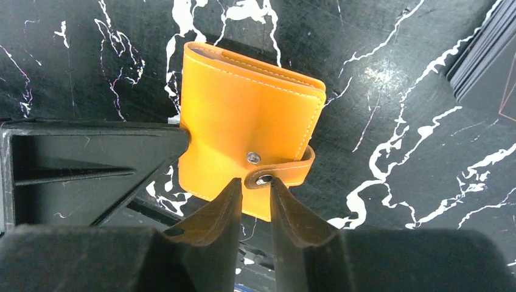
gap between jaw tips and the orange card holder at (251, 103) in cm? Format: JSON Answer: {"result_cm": 4.5}
